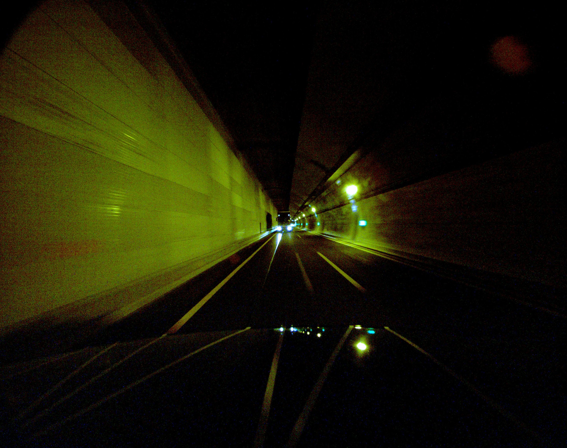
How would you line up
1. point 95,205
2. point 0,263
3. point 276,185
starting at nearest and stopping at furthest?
point 0,263, point 95,205, point 276,185

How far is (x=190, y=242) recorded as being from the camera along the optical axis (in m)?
7.75

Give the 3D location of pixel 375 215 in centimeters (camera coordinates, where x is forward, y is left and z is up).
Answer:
(1252, -570, 69)

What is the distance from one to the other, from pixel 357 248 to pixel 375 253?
208 centimetres

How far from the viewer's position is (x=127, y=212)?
4.74 meters

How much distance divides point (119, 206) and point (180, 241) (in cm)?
267

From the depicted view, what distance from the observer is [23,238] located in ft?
9.34

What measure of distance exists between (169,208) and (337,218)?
18091 millimetres

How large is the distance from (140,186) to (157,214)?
92 centimetres

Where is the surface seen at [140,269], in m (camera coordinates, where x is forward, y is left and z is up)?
(5.04, 3.65, -1.10)

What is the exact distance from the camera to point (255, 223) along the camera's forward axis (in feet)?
79.9

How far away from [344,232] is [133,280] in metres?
17.0

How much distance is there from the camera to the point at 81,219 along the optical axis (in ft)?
12.1

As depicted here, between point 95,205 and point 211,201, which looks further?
point 211,201

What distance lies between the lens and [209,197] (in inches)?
395

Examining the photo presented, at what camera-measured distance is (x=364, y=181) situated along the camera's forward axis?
12225 mm

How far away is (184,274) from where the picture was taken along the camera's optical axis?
5590 mm

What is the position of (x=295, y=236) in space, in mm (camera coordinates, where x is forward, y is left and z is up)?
(25477, -1437, -1258)

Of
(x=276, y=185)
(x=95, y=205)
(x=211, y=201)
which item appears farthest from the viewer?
(x=276, y=185)

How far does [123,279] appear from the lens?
178 inches

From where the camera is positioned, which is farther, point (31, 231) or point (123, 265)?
point (123, 265)

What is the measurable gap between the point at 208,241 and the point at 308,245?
7491 millimetres

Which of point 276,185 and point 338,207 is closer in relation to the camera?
point 338,207
